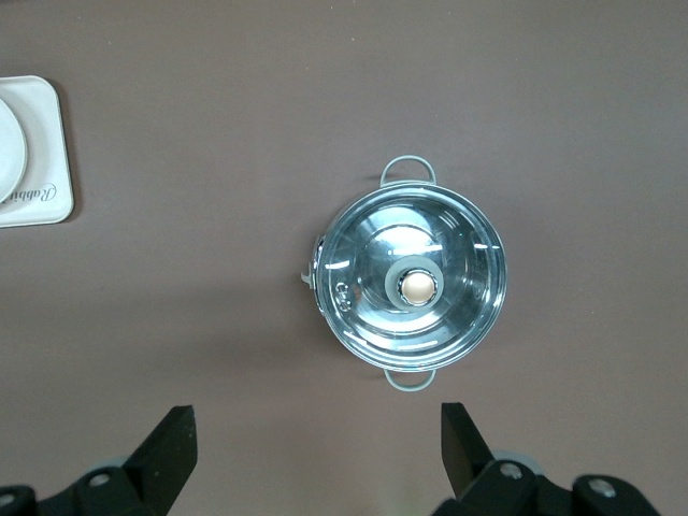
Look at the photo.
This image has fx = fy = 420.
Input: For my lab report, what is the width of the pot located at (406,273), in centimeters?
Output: Just about 24.2 cm.
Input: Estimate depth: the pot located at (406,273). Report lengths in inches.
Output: Looks like 19.1 in.
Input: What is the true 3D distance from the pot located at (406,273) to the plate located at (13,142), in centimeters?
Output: The distance is about 62.3 cm.
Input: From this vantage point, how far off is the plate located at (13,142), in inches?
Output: Somewhere near 24.6 in.
